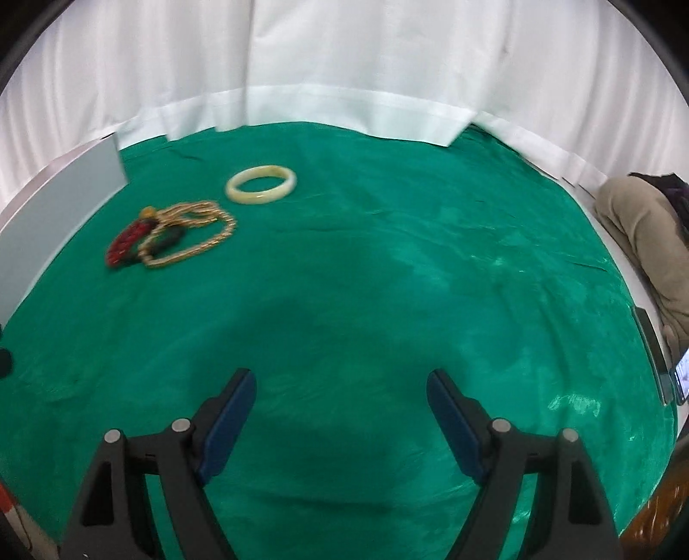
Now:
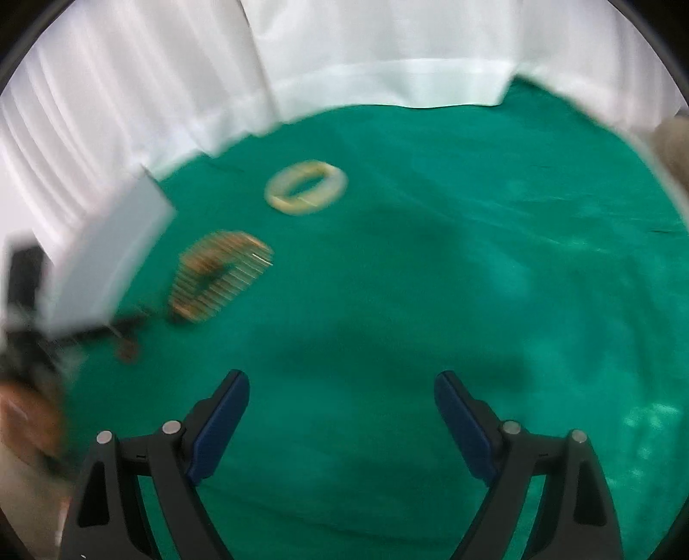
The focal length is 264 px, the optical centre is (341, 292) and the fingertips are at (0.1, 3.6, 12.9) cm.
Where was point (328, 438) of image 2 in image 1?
[272, 409]
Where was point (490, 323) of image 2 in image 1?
[421, 317]
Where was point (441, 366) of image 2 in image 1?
[378, 349]
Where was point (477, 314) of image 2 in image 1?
[409, 309]
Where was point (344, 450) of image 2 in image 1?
[288, 422]
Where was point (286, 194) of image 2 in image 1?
[240, 186]
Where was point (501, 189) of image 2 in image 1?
[439, 213]
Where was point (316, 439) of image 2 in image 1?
[260, 409]
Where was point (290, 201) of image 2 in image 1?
[243, 192]
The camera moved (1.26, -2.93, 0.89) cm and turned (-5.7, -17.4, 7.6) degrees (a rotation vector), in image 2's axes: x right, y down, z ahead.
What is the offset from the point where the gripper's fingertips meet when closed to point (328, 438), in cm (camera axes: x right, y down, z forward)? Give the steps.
Match in image 1: (272, 409)
Lens distortion: too large to triangulate
Estimated depth: about 12.7 cm
Right of the camera: about -0.7 cm
Down from the camera: about 7.9 cm
From the fingertips = (right, down, depth) - fingertips = (-0.7, 7.9, 12.7) - (0.1, 3.6, 12.9) = (-0.8, 4.3, -0.2) cm
Between the fingers? no
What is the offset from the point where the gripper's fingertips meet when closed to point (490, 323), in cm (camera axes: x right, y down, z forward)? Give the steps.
Match in image 1: (421, 317)
Lens distortion: too large to triangulate
Estimated depth: about 13.9 cm
Right of the camera: about 8.9 cm
Down from the camera: about 1.8 cm
From the fingertips = (right, down, depth) - fingertips = (8.9, 1.8, 13.9) - (0.1, 3.6, 12.9) = (8.8, -1.8, 1.0) cm
Between the fingers? no
